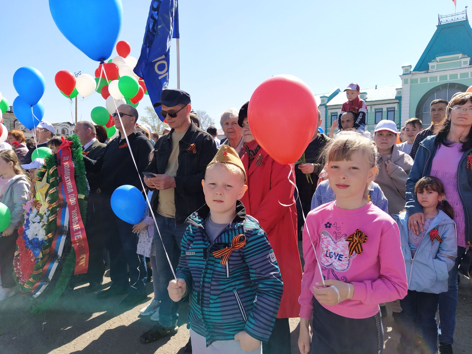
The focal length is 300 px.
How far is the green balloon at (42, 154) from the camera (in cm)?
459.8
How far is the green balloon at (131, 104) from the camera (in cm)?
729.7
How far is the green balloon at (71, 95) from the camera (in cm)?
602.7
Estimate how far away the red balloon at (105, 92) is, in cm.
753.5
